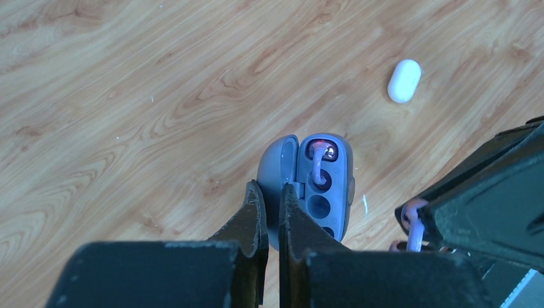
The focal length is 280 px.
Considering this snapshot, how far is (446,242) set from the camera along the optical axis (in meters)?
0.095

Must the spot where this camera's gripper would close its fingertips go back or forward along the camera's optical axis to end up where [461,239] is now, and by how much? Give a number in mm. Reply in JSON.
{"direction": "back", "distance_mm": 55}

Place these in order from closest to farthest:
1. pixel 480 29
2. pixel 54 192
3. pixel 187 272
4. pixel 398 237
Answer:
pixel 187 272, pixel 54 192, pixel 398 237, pixel 480 29

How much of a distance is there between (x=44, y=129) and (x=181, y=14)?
22.3 cm

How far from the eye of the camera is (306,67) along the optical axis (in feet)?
1.303

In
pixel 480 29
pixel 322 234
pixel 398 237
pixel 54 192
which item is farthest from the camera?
pixel 480 29

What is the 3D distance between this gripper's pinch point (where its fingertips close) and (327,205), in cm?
2.9

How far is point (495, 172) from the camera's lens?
0.095m

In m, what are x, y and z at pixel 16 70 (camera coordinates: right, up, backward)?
(-0.312, 0.103, -0.329)

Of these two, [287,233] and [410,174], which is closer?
[287,233]

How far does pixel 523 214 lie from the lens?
0.314 ft

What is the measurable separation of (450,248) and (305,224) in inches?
2.09

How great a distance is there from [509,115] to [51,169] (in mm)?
677

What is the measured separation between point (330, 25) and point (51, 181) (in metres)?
0.422

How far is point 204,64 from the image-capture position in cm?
37.1

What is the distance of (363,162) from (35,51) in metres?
0.447

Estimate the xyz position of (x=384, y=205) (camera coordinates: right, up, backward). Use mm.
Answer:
(158, -72, -406)

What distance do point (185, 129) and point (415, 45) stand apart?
37.2cm

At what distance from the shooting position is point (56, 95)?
0.335 metres

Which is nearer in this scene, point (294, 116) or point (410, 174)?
point (294, 116)

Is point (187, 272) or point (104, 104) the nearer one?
point (187, 272)

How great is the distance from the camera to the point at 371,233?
399 millimetres

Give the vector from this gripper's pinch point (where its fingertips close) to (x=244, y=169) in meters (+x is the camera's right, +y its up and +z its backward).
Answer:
(-0.042, 0.000, -0.222)

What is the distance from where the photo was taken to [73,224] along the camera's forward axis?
0.330 metres

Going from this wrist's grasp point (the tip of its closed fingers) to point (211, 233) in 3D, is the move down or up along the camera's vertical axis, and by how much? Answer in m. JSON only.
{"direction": "down", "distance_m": 0.082}

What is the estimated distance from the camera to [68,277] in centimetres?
3.1

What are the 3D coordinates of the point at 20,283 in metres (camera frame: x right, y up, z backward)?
(-0.295, -0.146, -0.316)
